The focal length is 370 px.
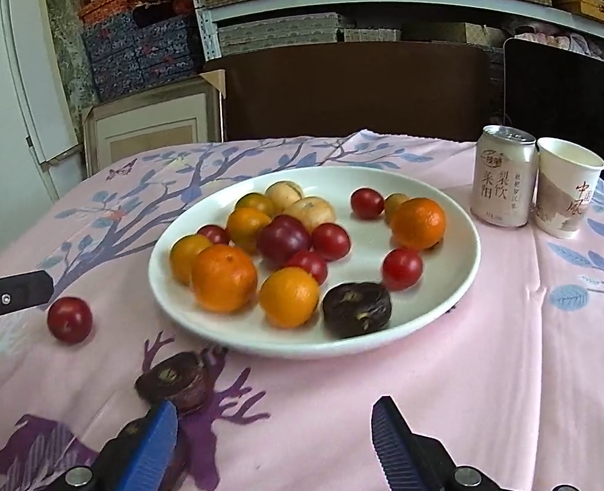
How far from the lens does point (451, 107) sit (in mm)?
970

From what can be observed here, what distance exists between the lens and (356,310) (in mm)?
207

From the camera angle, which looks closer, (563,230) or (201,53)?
(563,230)

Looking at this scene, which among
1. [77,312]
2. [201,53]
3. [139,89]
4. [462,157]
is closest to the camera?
[77,312]

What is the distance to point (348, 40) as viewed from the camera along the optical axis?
102.8 centimetres

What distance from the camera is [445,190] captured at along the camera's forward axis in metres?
0.392

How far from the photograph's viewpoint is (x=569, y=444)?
13.9 centimetres

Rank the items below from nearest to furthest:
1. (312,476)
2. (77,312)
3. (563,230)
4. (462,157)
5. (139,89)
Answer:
1. (312,476)
2. (77,312)
3. (563,230)
4. (462,157)
5. (139,89)

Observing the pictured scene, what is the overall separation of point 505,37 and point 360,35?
47.4 centimetres

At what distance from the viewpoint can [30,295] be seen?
6.13 inches

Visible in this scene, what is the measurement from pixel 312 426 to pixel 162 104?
4.135ft

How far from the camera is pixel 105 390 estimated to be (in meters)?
0.207

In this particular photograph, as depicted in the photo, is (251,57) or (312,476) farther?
(251,57)

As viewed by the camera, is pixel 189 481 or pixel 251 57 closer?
pixel 189 481

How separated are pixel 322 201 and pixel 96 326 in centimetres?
21.5

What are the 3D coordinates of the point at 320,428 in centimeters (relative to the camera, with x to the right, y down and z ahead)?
(1.1, 9.4, 17.6)

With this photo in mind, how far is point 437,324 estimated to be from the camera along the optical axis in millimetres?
230

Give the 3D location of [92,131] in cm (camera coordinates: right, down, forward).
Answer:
(-82.2, -49.5, 127.9)

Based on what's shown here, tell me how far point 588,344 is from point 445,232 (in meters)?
0.144

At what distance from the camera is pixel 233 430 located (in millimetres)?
178

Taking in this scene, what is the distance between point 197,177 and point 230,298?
1.028 ft

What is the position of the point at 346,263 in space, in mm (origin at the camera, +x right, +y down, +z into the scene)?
(35, 14, 290)

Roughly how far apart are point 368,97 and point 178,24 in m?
0.739
